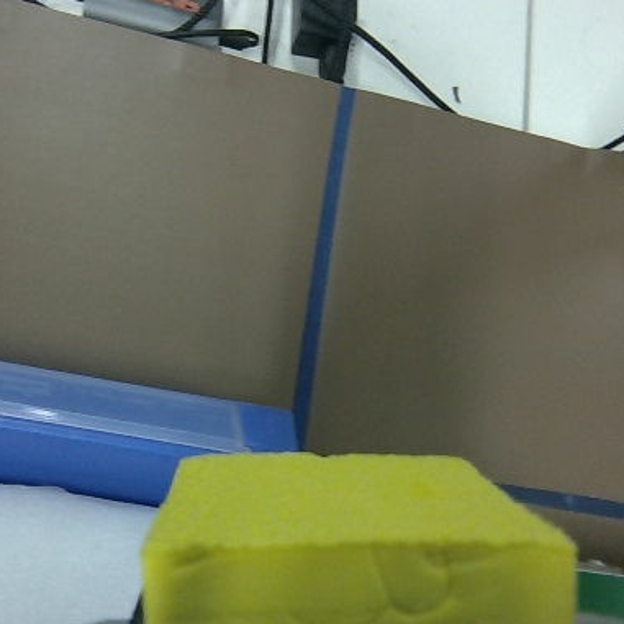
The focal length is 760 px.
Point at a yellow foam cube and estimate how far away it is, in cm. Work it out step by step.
Position in the image: (307, 572)
Edges: (144, 574), (574, 574)
Apparent size = 574 - 144 = 430 px
True size ≈ 5.9 cm
Depth = focal length × true size / apparent size = 760 × 5.9 / 430 = 10.4 cm
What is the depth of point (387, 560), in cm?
10.3
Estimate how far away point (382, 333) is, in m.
0.443
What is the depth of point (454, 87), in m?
0.548
